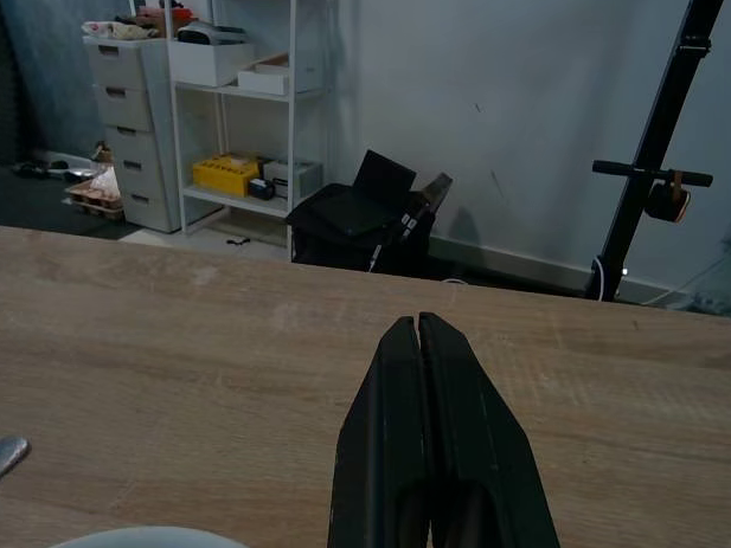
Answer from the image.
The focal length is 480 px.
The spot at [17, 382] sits 288 mm from the camera.
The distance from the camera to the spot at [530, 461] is 70 mm.
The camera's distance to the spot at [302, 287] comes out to 394 mm.
